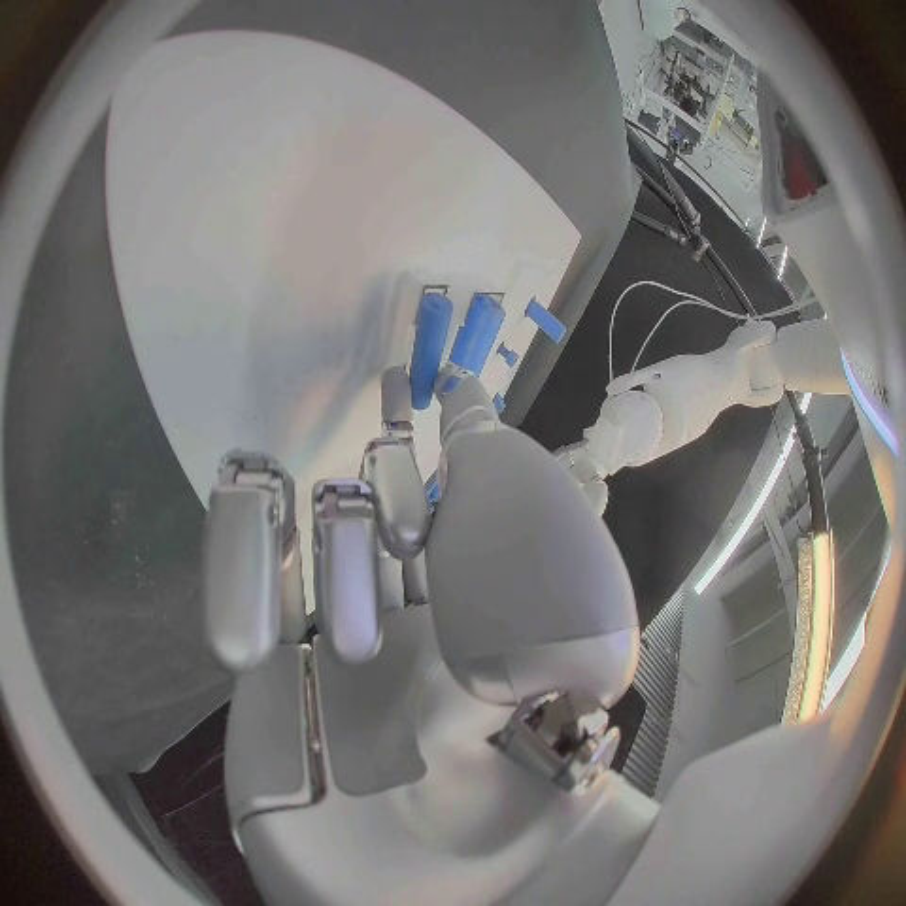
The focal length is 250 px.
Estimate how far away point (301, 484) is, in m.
0.138
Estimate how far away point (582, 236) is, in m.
0.256
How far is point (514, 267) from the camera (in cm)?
17.9
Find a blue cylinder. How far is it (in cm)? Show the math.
Pixel: (476, 338)
Edges: (462, 326), (493, 340)
Apparent size = √((493 - 462)² + (340 - 326)²) = 34 px
Actual size ≈ 2.1 cm
Distance from the camera = focal length · actual size / apparent size = 250 · 2.1 / 34 = 15.4 cm
